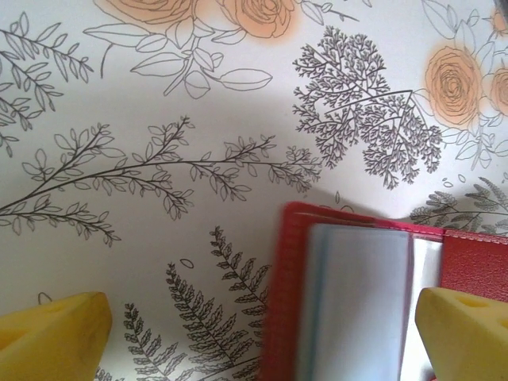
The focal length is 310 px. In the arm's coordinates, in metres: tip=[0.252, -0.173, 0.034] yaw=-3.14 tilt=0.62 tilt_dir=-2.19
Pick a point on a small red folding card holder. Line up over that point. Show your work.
Small red folding card holder: at (473, 257)
Where the gripper would land: (239, 286)
Gap right in the image ≈ 0.098 m
Gap up in the image ≈ 0.006 m
Image right, in the arm's axes = (cos(yaw), sin(yaw)) = (cos(-3.14), sin(-3.14)) = (-1.000, -0.002)
Image up, in the arm's axes = (-sin(yaw), cos(yaw)) = (0.002, -1.000)
Move = gap right × image right + gap up × image up = 0.098 × (-1.000, -0.002) + 0.006 × (0.002, -1.000) = (-0.098, -0.006) m
Target = tip + move = (0.252, -0.173) + (-0.098, -0.006) = (0.154, -0.179) m
Distance to move = √((-0.098)² + (-0.006)²) = 0.098 m
Already lined up (within 0.02 m)? 0.098 ≥ 0.02, so no
